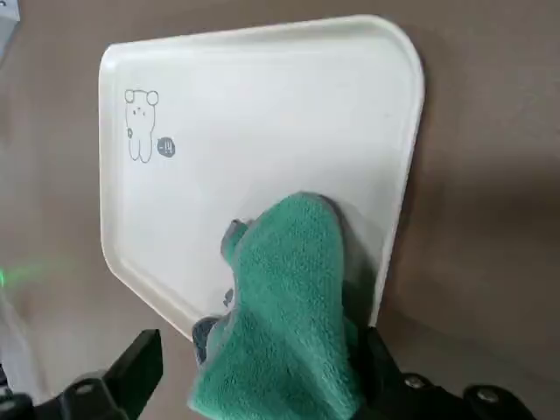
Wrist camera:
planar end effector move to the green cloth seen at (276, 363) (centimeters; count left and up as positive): [-0.7, -1.3]
